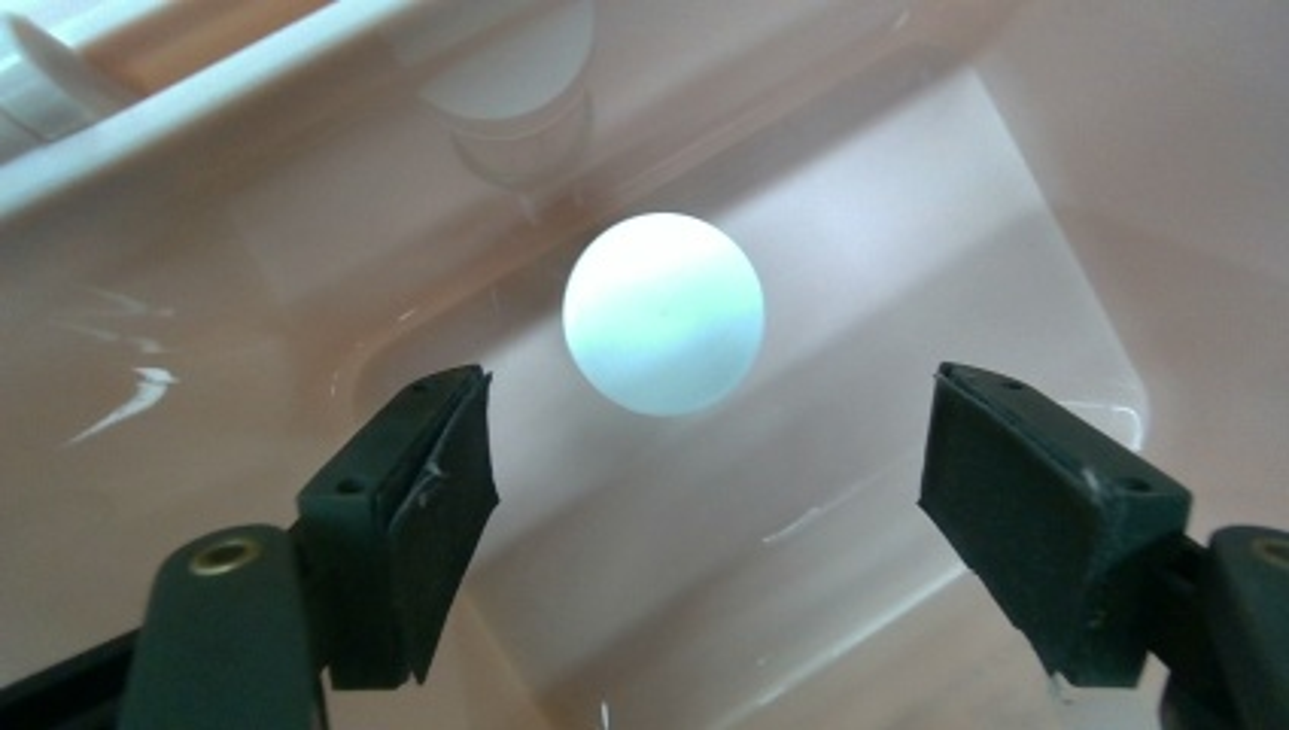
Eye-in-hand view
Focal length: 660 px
To tow the box at (940, 229) closer to the centre of the photo, which side of it should the rope be tied to, right or left?
left
Of the two upright gridlines in a rule-of-thirds overlay, which one, right or left, is more distant from the box at (940, 229)?
left
